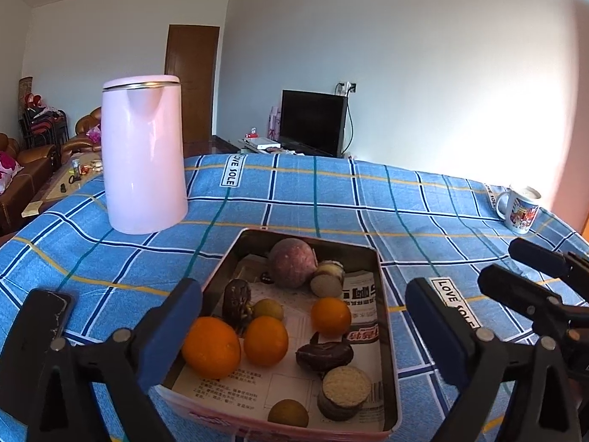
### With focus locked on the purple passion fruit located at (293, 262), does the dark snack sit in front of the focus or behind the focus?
in front of the focus

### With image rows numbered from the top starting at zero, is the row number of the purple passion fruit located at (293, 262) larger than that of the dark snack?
no

